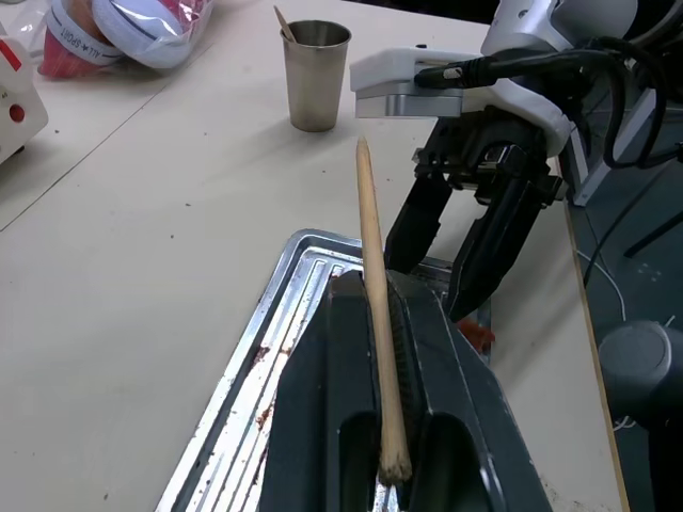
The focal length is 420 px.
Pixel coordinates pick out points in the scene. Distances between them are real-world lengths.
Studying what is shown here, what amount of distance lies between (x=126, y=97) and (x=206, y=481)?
0.38m

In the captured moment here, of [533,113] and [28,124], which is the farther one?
[28,124]

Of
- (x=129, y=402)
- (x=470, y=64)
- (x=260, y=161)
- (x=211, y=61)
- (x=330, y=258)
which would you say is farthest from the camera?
(x=211, y=61)

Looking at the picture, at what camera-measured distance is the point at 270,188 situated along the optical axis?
1.124 ft

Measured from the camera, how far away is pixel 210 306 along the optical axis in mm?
256

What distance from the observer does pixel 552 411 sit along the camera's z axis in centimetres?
23.2

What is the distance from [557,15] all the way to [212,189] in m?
0.25

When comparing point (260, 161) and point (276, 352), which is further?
point (260, 161)

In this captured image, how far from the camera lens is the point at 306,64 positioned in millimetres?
364

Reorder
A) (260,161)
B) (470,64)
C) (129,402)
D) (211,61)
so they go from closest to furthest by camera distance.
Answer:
(470,64)
(129,402)
(260,161)
(211,61)

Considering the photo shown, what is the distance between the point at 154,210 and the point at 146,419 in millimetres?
163

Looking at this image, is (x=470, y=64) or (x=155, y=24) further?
(x=155, y=24)

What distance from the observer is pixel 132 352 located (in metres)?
0.23

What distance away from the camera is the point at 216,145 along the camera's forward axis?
0.38 metres

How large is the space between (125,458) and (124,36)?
0.39 metres

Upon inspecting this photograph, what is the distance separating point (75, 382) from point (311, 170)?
23.3 cm

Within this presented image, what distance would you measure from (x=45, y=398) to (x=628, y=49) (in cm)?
33.6

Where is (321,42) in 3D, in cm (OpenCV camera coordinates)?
(-1.6, -20.0, 38.9)

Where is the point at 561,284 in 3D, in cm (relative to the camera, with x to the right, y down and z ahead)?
(15.8, 2.0, 29.7)

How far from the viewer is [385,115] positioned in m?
0.19

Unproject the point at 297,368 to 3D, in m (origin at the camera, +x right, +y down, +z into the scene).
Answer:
(-0.007, 0.017, 0.065)

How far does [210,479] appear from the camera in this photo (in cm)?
19.1

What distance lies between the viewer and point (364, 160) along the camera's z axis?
0.469 feet
